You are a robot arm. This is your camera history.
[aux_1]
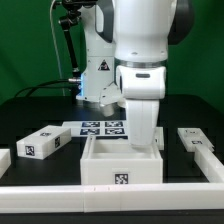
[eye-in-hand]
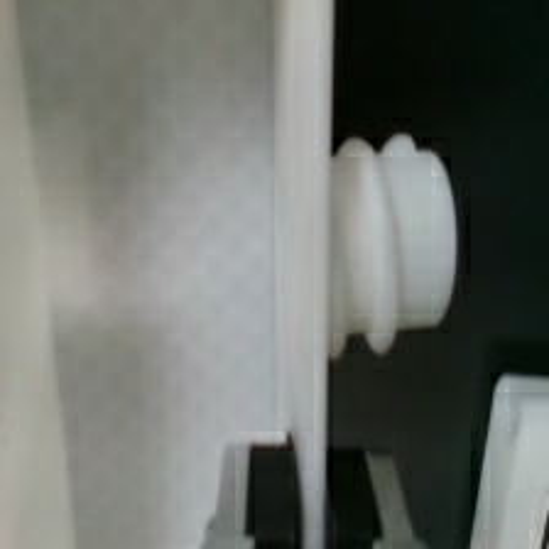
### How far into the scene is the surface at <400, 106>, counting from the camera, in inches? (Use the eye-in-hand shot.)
~4.1 inches

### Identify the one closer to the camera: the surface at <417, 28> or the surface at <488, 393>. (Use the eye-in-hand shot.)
the surface at <417, 28>

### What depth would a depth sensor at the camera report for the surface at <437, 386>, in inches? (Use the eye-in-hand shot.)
~4.8 inches

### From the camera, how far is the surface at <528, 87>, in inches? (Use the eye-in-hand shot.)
~4.3 inches

